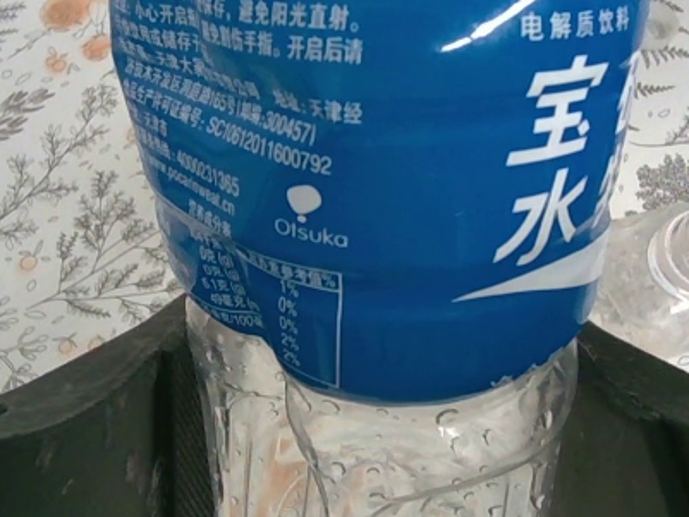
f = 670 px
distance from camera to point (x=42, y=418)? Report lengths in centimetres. 7.5
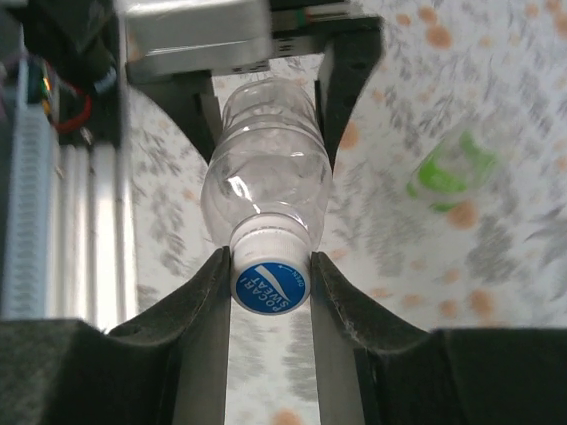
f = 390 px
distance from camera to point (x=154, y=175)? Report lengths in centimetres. 45.3
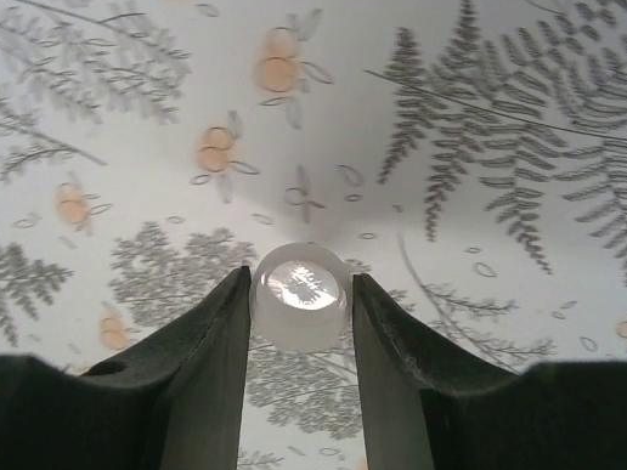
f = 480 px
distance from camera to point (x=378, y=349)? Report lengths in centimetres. 9.4
